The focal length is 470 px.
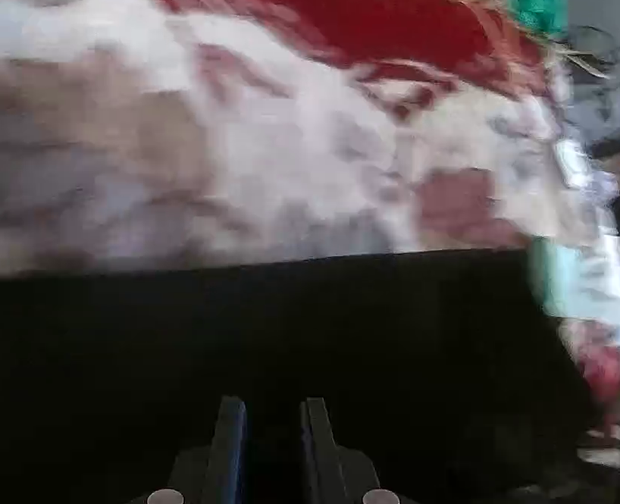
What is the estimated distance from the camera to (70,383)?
0.11 metres

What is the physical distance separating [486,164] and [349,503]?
0.38 meters

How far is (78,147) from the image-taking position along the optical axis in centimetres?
13.9

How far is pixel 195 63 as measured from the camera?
8.19 inches

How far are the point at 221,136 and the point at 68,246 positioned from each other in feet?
0.31

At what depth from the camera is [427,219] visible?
0.39 meters

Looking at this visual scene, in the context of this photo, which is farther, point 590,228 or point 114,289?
point 590,228

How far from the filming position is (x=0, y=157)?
117 mm

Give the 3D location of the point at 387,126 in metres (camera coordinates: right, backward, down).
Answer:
(0.069, -0.397, -0.111)

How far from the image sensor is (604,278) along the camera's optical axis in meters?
0.37

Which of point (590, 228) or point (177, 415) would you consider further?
point (590, 228)

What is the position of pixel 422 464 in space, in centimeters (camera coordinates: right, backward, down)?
(4.1, -14.7, 7.3)

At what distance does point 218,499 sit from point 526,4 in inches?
27.69

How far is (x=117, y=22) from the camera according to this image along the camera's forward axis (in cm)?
17.5

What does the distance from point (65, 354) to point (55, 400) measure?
13 mm

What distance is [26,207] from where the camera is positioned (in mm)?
119

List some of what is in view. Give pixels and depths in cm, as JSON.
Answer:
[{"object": "black pants", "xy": [126, 369], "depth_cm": 12.2}]
